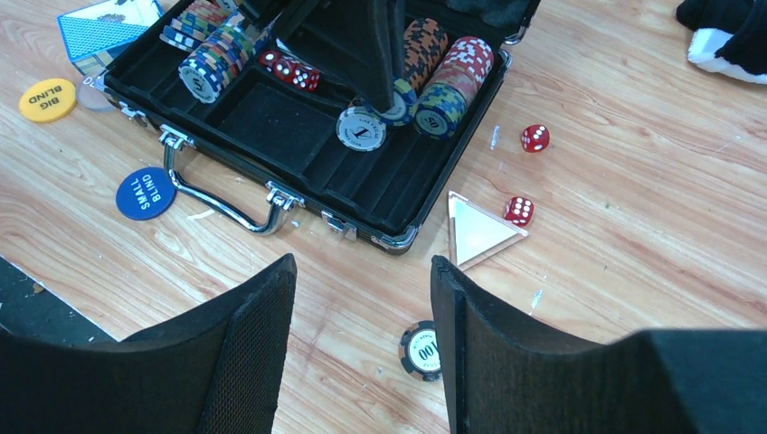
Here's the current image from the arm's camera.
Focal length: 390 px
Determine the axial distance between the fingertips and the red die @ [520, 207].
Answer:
It's 0.115 m.
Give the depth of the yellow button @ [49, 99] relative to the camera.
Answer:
That's 0.352 m.
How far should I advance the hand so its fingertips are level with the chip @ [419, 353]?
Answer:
About 0.018 m.
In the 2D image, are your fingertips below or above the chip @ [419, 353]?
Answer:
In the 2D image, the fingertips are above the chip @ [419, 353].
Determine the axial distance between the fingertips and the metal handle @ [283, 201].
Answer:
0.108 m forward.
